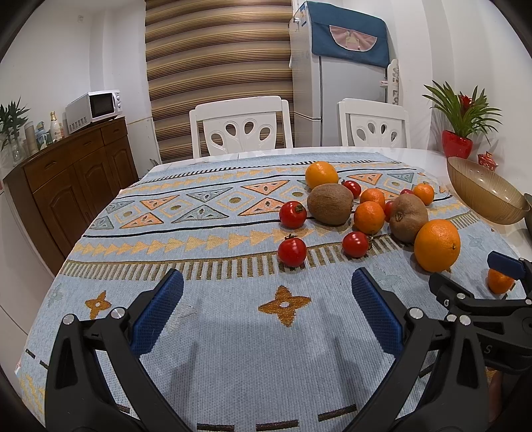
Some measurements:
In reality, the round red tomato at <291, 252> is 28 millimetres wide.
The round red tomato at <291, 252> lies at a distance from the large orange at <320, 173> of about 165 millimetres.
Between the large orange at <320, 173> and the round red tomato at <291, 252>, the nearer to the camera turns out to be the round red tomato.
